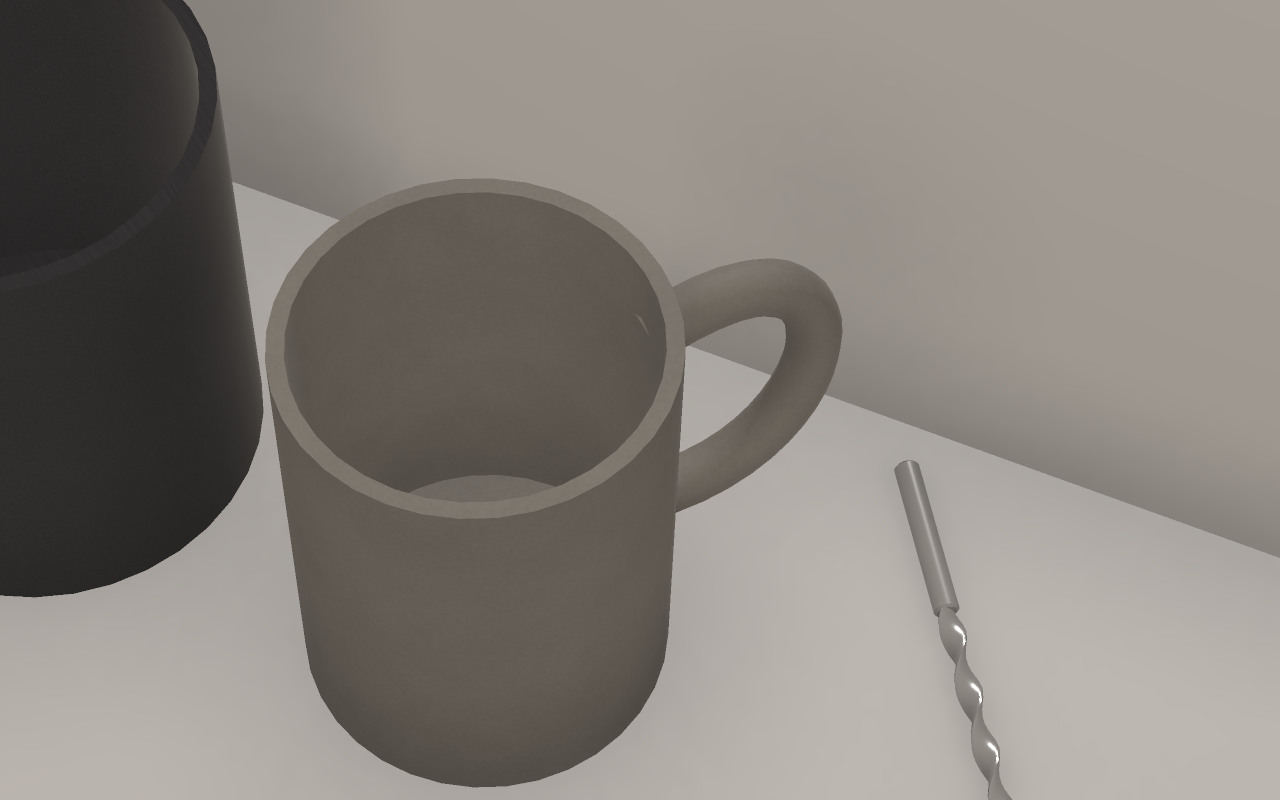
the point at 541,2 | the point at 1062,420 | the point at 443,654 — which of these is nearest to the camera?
the point at 443,654

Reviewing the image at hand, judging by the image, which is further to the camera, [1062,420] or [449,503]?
[1062,420]

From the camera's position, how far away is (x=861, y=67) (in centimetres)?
48.7

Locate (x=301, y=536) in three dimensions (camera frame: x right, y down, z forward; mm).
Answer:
(-56, 23, 478)

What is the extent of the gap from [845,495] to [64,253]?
0.162 meters

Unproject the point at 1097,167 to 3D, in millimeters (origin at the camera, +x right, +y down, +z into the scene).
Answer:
(76, -39, 483)

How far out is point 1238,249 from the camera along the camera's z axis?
0.484 m

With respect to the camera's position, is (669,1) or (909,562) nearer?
(669,1)

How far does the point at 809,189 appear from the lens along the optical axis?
518mm

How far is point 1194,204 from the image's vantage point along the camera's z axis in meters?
0.480

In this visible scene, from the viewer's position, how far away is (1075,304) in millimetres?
513

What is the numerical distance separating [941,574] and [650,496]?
0.091m

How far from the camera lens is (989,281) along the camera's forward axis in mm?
518

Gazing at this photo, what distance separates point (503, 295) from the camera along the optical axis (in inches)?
19.73

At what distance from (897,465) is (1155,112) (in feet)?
0.357

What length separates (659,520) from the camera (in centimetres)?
47.8

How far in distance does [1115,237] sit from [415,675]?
0.460 ft
